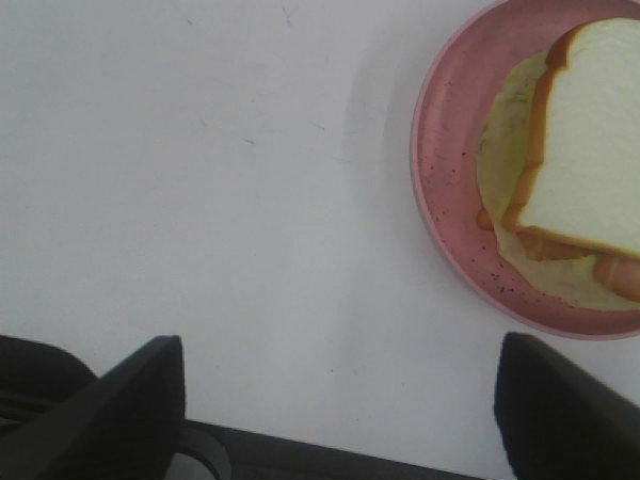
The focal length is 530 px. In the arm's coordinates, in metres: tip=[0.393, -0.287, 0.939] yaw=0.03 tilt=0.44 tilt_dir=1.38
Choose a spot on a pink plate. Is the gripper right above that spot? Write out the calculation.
Pink plate: pixel (447, 203)
Spot straight below the gripper: (298, 308)
Gap right in the image ≈ 0.089 m
Gap up in the image ≈ 0.063 m
Image right, in the arm's axes = (cos(yaw), sin(yaw)) = (cos(0.03), sin(0.03)) = (1.000, 0.030)
Image up, in the arm's axes = (-sin(yaw), cos(yaw)) = (-0.030, 1.000)
Move = gap right × image right + gap up × image up = 0.089 × (1.000, 0.030) + 0.063 × (-0.030, 1.000) = (0.087, 0.066) m
Target = tip + move = (0.393, -0.287) + (0.087, 0.066) = (0.480, -0.221) m
Length of the move = √(0.087² + 0.066²) = 0.109 m
Lined up (within 0.02 m)? 0.109 ≥ 0.02, so no
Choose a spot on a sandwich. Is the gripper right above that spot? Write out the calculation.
Sandwich: pixel (607, 150)
Spot straight below the gripper: (298, 308)
Gap right in the image ≈ 0.162 m
Gap up in the image ≈ 0.087 m
Image right, in the arm's axes = (cos(yaw), sin(yaw)) = (cos(0.03), sin(0.03)) = (1.000, 0.030)
Image up, in the arm's axes = (-sin(yaw), cos(yaw)) = (-0.030, 1.000)
Move = gap right × image right + gap up × image up = 0.162 × (1.000, 0.030) + 0.087 × (-0.030, 1.000) = (0.159, 0.092) m
Target = tip + move = (0.393, -0.287) + (0.159, 0.092) = (0.552, -0.195) m
Length of the move = √(0.159² + 0.092²) = 0.184 m
Lined up (within 0.02 m)? 0.184 ≥ 0.02, so no
